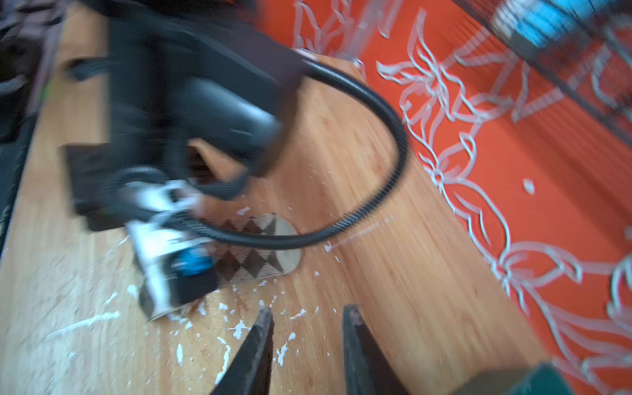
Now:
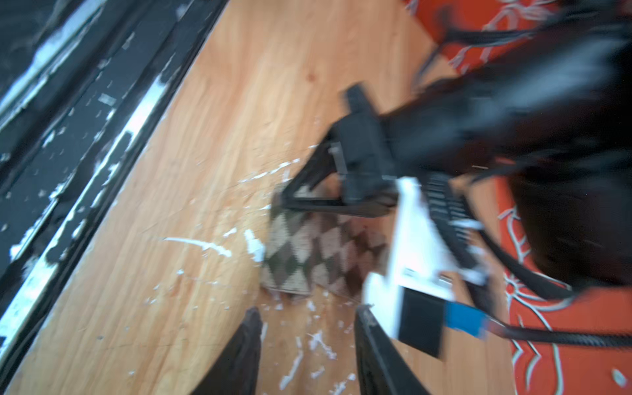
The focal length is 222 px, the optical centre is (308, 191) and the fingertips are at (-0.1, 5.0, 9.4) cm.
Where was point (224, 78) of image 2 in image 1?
[55, 189]
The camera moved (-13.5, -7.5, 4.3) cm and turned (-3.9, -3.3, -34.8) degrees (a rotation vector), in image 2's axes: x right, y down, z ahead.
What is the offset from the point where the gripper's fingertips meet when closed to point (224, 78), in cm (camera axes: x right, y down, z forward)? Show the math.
In image 1: (55, 189)
Lens distortion: small
Corrected for the turn = (55, 189) rotated by (3.9, 3.3, 34.8) degrees = (124, 39)
Shift in x = 124 − 224 = -100 px
Pixels from centre = 124 − 308 = -184 px
Depth = (focal length × move right − pixels from centre × move ahead) / shift = (222 × (-13.5) − (-184) × 4.3) / (-100) = (-2997 − (-791.2)) / (-100) = -2205.8 / (-100) = 22.1 cm
Right of the camera ≈ -8.3 cm
Down from the camera ≈ -10.5 cm
Offset = (right, down, depth) − fingertips = (-8.3, -10.5, 22.1) − (-0.1, 5.0, 9.4) = (-8.2, -15.5, 12.7) cm
Would closing now pinch that exact spot? no
